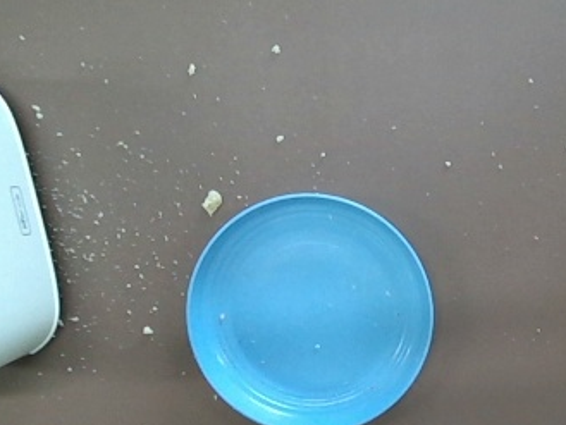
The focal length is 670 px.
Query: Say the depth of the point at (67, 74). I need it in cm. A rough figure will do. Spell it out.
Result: Fifty-seven centimetres.
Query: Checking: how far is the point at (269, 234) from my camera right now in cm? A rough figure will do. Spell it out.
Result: Fifty-four centimetres.
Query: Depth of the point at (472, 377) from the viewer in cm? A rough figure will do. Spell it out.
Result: Fifty-four centimetres.
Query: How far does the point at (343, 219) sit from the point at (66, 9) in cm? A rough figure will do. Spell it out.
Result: Twenty-seven centimetres.
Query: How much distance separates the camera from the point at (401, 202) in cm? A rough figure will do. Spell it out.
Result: Fifty-four centimetres.
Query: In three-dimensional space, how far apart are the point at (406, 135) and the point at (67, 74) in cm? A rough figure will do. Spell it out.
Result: Twenty-seven centimetres.
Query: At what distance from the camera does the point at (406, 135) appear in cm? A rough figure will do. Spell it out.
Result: Fifty-four centimetres.
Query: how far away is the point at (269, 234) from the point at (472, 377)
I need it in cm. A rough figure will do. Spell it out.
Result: Twenty-one centimetres.
